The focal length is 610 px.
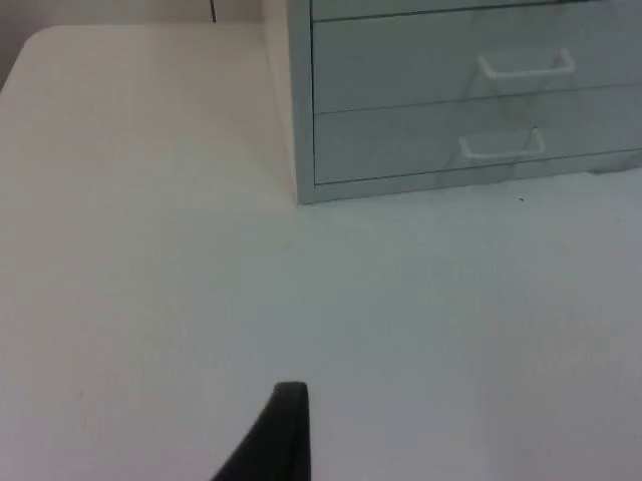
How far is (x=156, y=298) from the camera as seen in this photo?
0.476m

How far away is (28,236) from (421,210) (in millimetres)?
332

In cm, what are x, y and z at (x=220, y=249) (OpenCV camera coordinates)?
(-8.7, -0.2, 50.9)

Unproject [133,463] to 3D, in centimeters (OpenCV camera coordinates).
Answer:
(-12.1, 13.4, 39.3)

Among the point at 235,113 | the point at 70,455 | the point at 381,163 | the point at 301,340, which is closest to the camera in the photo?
the point at 70,455

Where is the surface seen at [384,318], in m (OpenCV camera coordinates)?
(0.045, 0.050, 0.465)

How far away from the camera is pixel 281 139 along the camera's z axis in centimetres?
60.0

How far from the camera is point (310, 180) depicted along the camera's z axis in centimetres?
52.3

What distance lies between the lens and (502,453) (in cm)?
39.9

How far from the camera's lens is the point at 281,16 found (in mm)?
447

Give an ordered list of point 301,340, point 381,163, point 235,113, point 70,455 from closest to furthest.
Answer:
point 70,455, point 301,340, point 381,163, point 235,113

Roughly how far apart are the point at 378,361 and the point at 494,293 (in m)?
0.111

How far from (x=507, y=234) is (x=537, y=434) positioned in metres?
0.176

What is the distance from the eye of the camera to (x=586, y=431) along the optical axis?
0.408 meters

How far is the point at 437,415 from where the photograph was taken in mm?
415

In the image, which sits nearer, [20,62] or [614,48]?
[614,48]

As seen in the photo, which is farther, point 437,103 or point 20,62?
point 20,62

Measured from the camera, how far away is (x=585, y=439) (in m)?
0.405

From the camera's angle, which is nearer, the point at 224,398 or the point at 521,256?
the point at 224,398

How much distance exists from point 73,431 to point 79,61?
0.441 meters

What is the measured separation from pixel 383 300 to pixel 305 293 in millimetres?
61

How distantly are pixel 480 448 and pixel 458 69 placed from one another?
0.270 m

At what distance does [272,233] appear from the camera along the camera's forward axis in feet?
1.707
